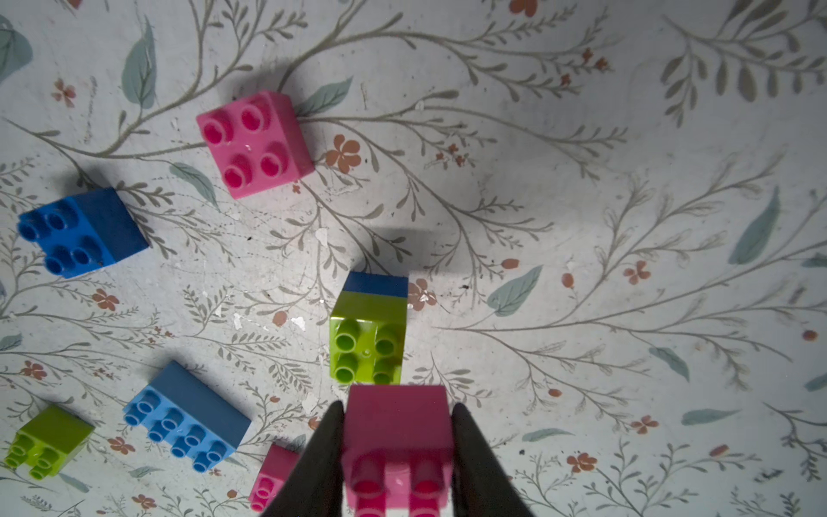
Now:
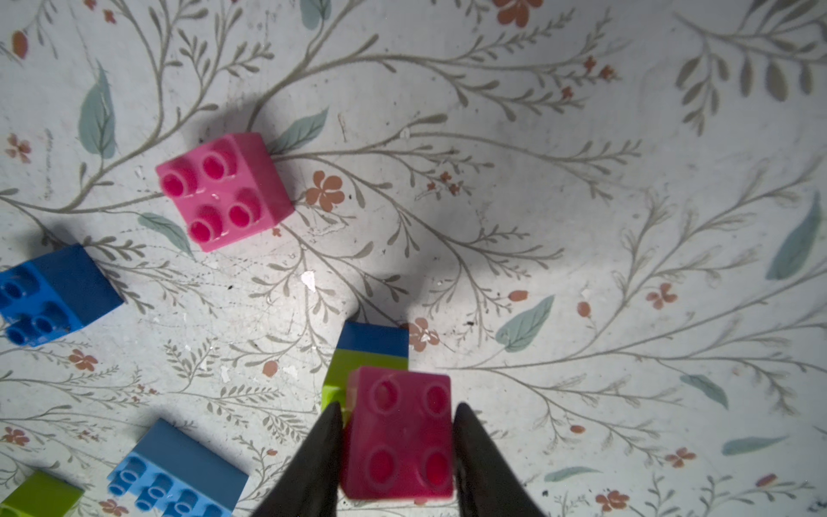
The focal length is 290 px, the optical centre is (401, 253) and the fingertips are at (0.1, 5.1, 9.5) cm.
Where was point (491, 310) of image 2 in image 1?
[485, 276]
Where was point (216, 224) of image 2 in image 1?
[247, 172]
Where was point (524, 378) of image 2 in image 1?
[510, 341]
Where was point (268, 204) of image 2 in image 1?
[294, 159]
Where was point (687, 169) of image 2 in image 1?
[666, 157]
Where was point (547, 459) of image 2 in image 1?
[525, 420]
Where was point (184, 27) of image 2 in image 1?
out of view
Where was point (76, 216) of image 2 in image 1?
[112, 161]
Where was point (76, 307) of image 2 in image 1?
[109, 244]
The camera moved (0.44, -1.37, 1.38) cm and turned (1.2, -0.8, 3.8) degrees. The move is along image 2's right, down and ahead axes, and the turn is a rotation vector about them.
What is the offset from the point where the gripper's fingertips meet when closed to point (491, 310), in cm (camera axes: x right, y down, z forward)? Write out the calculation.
Same point in image 1: (485, 276)
Lens distortion: small
Without the rotation = (485, 276) rotated by (-1.2, 0.8, -3.8) degrees = (491, 276)
Disparity in y = 276 - 310 = -34 px
Pixels from centre = 276 - 253 = 23 px
Depth = (focal length * move down - pixels from centre * move ahead) / disparity = (290 * (-1.37) - 23 * 1.38) / (-34) = (-397.3 - 31.74) / (-34) = -429.04 / (-34) = 12.6 cm
Right of the camera: about 3.9 cm
Down from the camera: about 2.3 cm
From the fingertips = (right, down, depth) - fingertips = (3.9, 2.3, 12.6) - (0.1, 5.1, 9.5) = (3.8, -2.8, 3.1) cm
Between the fingers? no
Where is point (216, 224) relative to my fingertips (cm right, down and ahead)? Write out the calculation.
Same point in image 1: (247, 172)
Lens distortion: small, but non-square pixels can throw off triangulation
Depth: about 10.3 cm
Right of the camera = (x - centre x) * depth / focal length = (216 - 401) * 10.3 / 290 = -6.6 cm
Down from the camera = (y - centre y) * depth / focal length = (224 - 253) * 10.3 / 290 = -1.0 cm
From the fingertips = (right, down, depth) - fingertips = (-6.6, -1.0, 10.3) - (0.1, 5.1, 9.5) = (-6.7, -6.1, 0.8) cm
Between the fingers? no
